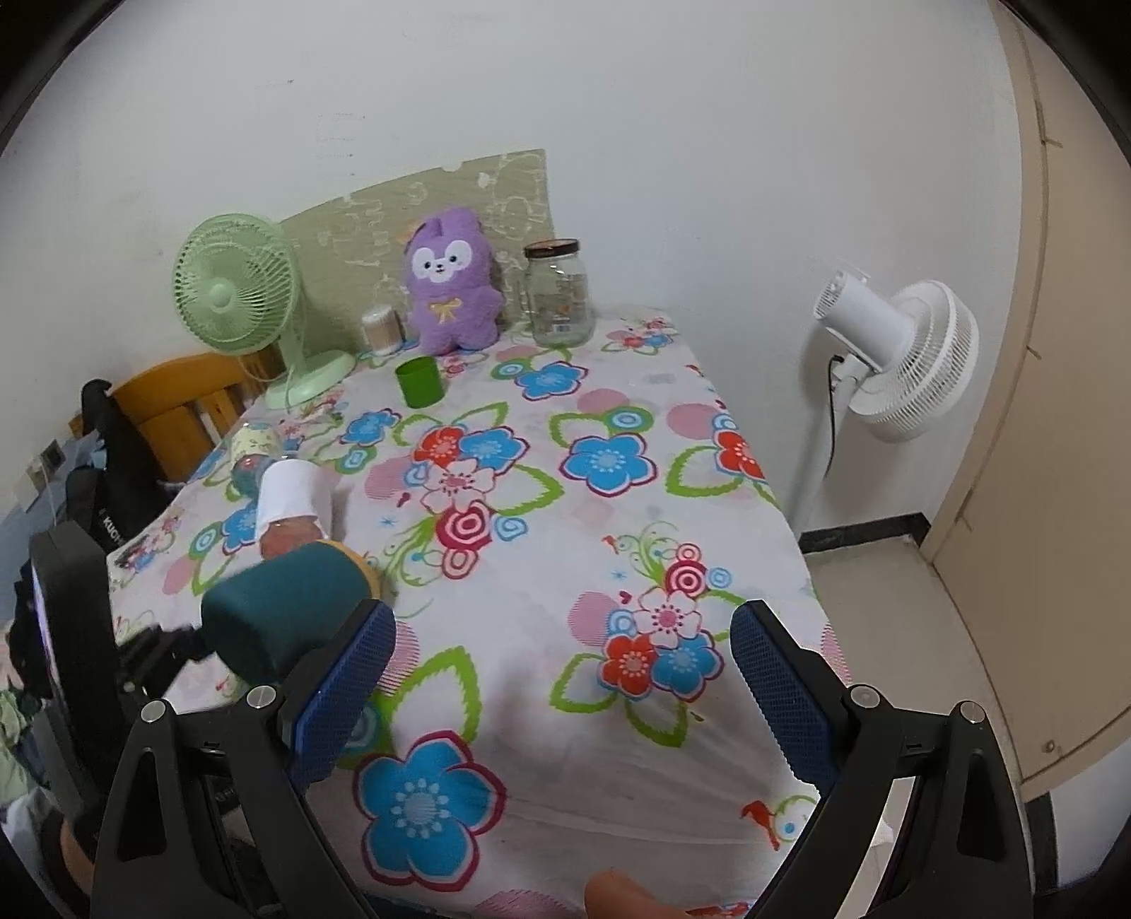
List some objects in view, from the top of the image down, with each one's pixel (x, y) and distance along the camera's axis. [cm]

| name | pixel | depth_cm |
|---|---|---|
| green fan | [237, 285] | 41.2 |
| purple plush toy | [456, 304] | 56.3 |
| glass jar | [560, 312] | 53.4 |
| white cylindrical container | [381, 326] | 63.7 |
| white fan | [912, 356] | 46.1 |
| green cup | [418, 378] | 46.7 |

